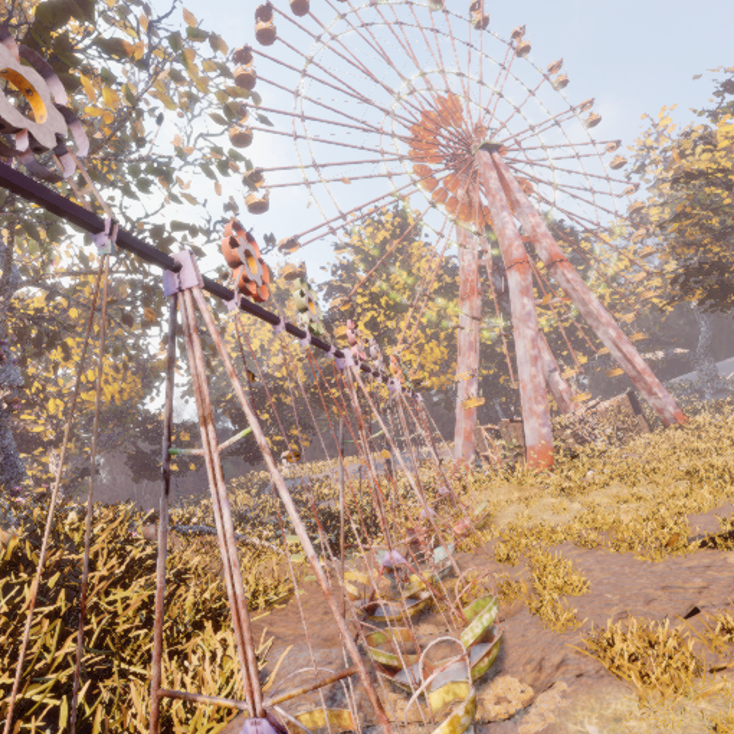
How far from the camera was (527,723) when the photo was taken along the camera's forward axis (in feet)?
20.6

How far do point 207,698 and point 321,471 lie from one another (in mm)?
60909

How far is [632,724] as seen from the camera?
5.85 meters

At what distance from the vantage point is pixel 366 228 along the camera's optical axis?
70.6 metres

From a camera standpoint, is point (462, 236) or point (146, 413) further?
point (146, 413)

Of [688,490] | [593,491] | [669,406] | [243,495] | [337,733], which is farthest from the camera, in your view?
[243,495]

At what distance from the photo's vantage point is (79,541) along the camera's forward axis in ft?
34.1

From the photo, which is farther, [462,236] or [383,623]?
[462,236]

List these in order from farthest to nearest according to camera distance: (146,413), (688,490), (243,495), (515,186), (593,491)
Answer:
(146,413)
(243,495)
(515,186)
(593,491)
(688,490)

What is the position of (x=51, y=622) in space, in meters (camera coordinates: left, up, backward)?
(5.97, -4.81, -8.31)

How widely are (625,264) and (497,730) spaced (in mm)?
84169

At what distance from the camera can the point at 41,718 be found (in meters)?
6.76

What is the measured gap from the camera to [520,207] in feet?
130

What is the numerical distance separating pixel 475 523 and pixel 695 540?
26.4 ft

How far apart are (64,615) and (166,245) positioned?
18079 mm

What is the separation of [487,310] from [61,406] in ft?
191

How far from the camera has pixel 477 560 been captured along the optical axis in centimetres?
1466

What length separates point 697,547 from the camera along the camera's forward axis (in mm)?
10966

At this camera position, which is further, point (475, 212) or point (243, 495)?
point (243, 495)

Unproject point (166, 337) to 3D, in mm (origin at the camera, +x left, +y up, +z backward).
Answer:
(12932, 1900, -28730)

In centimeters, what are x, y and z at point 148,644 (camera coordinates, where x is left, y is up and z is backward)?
(449, -567, -917)

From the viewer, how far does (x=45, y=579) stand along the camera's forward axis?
9.02 metres

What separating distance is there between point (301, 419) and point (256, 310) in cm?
4229
